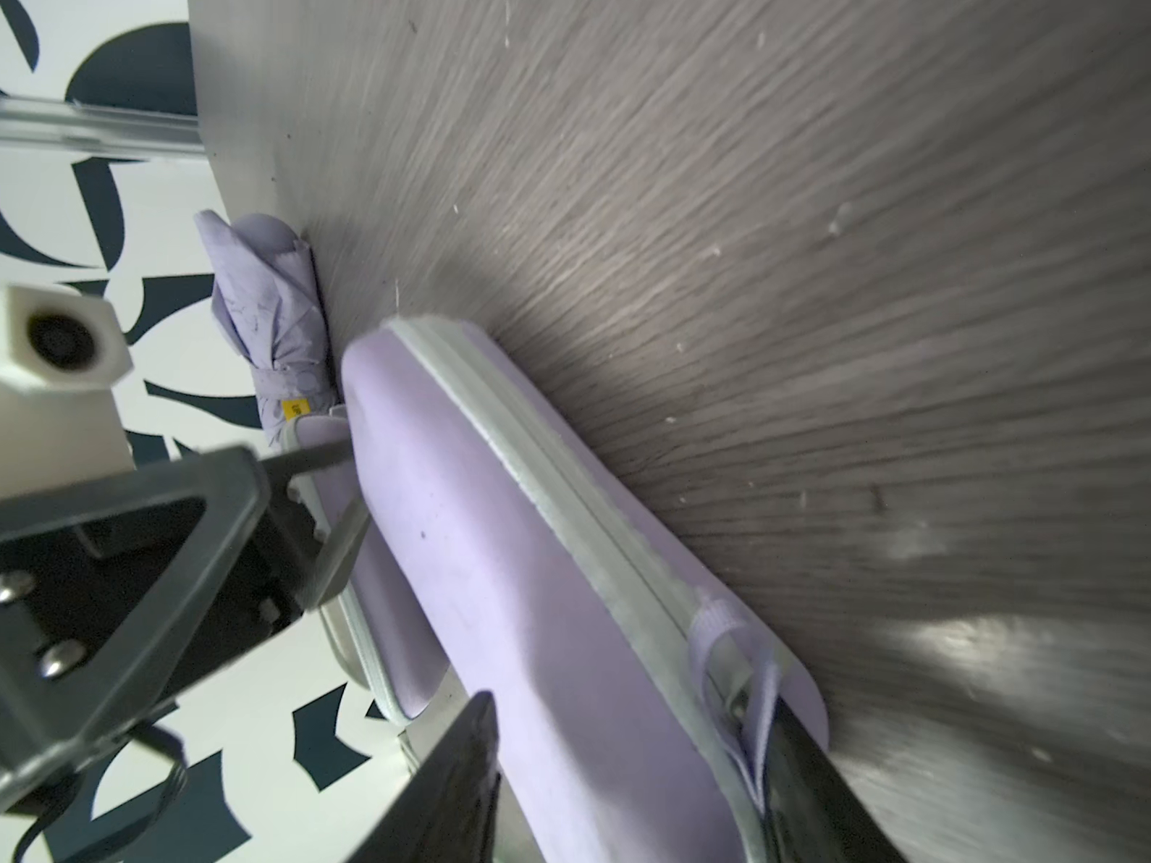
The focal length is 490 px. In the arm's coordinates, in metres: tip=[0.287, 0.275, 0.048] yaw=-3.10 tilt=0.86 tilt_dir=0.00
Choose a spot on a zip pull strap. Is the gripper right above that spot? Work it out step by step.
Zip pull strap: at (754, 701)
Spot straight below the gripper: (645, 716)
Gap right in the image ≈ 0.016 m
Gap up in the image ≈ 0.011 m
Image right, in the arm's axes = (cos(yaw), sin(yaw)) = (cos(-3.10), sin(-3.10)) = (-0.999, -0.042)
Image up, in the arm's axes = (-sin(yaw), cos(yaw)) = (0.042, -0.999)
Move = gap right × image right + gap up × image up = 0.016 × (-0.999, -0.042) + 0.011 × (0.042, -0.999) = (-0.016, -0.012) m
Target = tip + move = (0.287, 0.275) + (-0.016, -0.012) = (0.271, 0.263) m
Distance to move = √((-0.016)² + (-0.012)²) = 0.02000 m
Lined up (within 0.02 m)? 0.02000 ≥ 0.02, so no
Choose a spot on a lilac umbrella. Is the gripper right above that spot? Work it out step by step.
Lilac umbrella: at (273, 316)
Spot straight below the gripper: (645, 716)
Gap right in the image ≈ -0.347 m
Gap up in the image ≈ 0.020 m
Image right, in the arm's axes = (cos(yaw), sin(yaw)) = (cos(-3.10), sin(-3.10)) = (-0.999, -0.042)
Image up, in the arm's axes = (-sin(yaw), cos(yaw)) = (0.042, -0.999)
Move = gap right × image right + gap up × image up = -0.347 × (-0.999, -0.042) + 0.020 × (0.042, -0.999) = (0.347, -0.005) m
Target = tip + move = (0.287, 0.275) + (0.347, -0.005) = (0.634, 0.270) m
Distance to move = √(0.347² + (-0.005)²) = 0.347 m
Lined up (within 0.02 m)? 0.347 ≥ 0.02, so no
